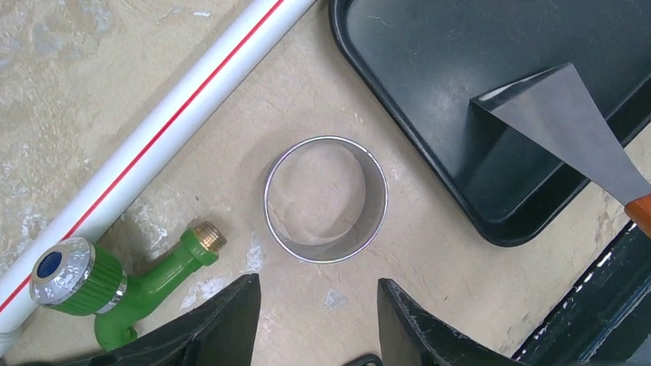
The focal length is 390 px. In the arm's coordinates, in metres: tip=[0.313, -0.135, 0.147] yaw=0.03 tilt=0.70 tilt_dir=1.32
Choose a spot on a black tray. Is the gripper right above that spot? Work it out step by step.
Black tray: at (432, 50)
Where the gripper would land: (282, 222)
Offset right in the image: about 0.110 m
Offset up in the image: about 0.124 m
Image right, in the arm's axes = (cos(yaw), sin(yaw)) = (cos(0.03), sin(0.03)) = (1.000, 0.030)
Image up, in the arm's axes = (-sin(yaw), cos(yaw)) = (-0.030, 1.000)
Move = offset right * image right + offset up * image up = 0.110 * (1.000, 0.030) + 0.124 * (-0.030, 1.000) = (0.106, 0.127) m
Target = tip + move = (0.313, -0.135) + (0.106, 0.127) = (0.419, -0.008) m
Distance to move = sqrt(0.106^2 + 0.127^2) = 0.165 m
Lined up (within 0.02 m)? 0.165 >= 0.02, so no
